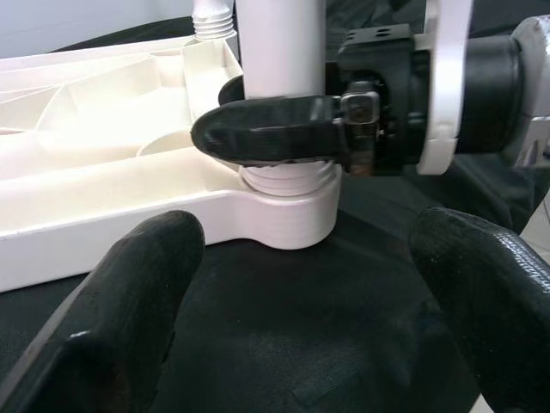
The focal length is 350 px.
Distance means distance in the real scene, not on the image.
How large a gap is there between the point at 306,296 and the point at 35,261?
0.122 metres

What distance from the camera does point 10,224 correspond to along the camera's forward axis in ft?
0.528

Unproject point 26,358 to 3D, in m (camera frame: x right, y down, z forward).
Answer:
(-0.039, 0.023, 0.054)

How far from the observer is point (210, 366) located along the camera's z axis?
0.468 ft

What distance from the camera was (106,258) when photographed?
7.0 centimetres

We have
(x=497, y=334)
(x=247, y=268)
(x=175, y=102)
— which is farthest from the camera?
(x=175, y=102)

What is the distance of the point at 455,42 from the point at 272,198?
8.9 centimetres

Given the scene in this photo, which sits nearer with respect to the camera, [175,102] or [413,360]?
[413,360]

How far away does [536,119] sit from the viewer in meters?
0.111

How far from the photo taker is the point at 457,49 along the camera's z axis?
4.22 inches

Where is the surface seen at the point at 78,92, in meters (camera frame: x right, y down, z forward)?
(-0.154, -0.090, 0.268)

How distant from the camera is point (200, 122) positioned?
0.399ft

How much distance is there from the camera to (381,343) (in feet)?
0.488

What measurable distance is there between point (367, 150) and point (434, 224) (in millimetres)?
40

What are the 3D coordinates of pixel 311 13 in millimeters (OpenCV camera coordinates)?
(11, -65, 116)

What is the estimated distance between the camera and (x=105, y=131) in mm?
249

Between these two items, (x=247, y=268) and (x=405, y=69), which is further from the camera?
(x=247, y=268)

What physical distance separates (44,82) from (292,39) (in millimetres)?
267

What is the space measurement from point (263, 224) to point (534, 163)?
4.29 inches

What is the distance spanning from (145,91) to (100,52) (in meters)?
0.055

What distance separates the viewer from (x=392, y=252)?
0.185 metres

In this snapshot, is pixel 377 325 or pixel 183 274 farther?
pixel 377 325

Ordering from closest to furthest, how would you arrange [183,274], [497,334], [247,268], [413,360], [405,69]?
[497,334] < [183,274] < [405,69] < [413,360] < [247,268]
